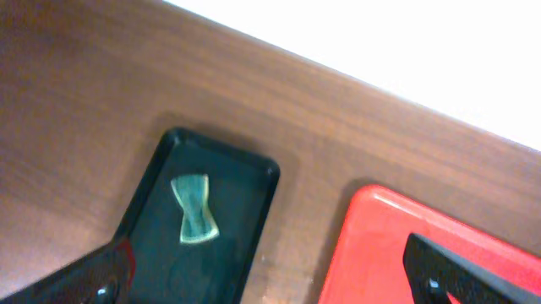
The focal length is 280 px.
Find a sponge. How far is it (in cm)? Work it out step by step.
Location: (194, 221)
Endpoints: (189, 174), (200, 242)
Size in the image = √((200 − 189)² + (242 − 174)²) = 69 px
Real size ≈ 10.0 cm
Depth = focal length × real size / size in the image = 280 × 10.0 / 69 = 40.6 cm
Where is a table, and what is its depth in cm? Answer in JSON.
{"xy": [270, 286], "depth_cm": 40.3}
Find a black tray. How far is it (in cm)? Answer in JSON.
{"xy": [237, 245], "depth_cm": 41.3}
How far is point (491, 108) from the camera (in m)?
0.502
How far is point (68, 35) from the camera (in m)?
0.484
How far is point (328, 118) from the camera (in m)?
0.511
